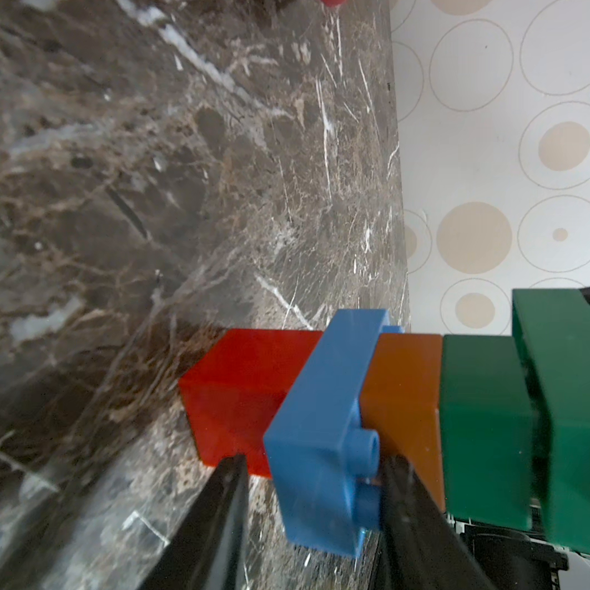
* **the lego seen at (x=399, y=394) horizontal offset from tool tip:** right 2.2 centimetres
* **the lego seen at (x=399, y=394) offset from the gripper tips along pointing direction:** 0.6 centimetres
